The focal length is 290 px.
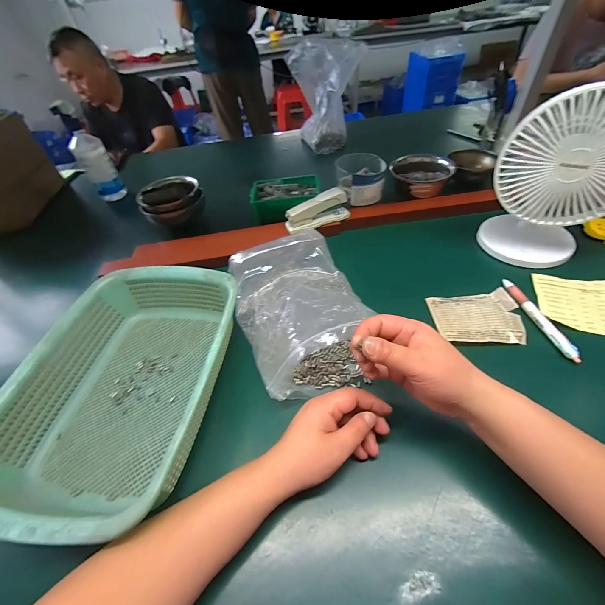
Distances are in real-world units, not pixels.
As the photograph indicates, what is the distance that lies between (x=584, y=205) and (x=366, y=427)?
0.419m

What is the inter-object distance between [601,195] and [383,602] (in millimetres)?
517

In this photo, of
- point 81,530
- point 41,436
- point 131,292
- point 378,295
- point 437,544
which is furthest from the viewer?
point 378,295

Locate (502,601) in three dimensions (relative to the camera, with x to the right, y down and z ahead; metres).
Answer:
(0.153, 0.230, 0.224)

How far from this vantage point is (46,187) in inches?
30.25

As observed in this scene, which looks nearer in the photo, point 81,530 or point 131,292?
point 81,530

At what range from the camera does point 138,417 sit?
0.356 meters

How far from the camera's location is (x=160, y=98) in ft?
4.590

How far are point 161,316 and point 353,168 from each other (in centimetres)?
47.2

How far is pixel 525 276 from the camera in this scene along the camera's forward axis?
44.6 cm

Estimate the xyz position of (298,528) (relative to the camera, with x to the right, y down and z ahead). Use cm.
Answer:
(-0.3, 20.7, 26.7)

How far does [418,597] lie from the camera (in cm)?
23.0

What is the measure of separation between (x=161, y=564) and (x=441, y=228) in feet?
1.917

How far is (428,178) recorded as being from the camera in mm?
598

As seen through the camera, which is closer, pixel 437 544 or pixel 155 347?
pixel 437 544

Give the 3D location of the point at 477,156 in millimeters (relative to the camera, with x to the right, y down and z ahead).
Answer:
(384, -320, 640)

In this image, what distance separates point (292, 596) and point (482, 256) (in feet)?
1.676

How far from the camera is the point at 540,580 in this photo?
228 mm

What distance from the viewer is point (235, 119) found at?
2.035 meters

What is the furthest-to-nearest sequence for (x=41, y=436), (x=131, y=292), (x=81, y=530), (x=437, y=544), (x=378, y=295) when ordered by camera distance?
(x=378, y=295) > (x=131, y=292) > (x=41, y=436) > (x=437, y=544) > (x=81, y=530)

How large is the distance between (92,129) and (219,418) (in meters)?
1.709

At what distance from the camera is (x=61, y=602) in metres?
0.208

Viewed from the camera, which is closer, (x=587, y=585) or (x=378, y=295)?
(x=587, y=585)
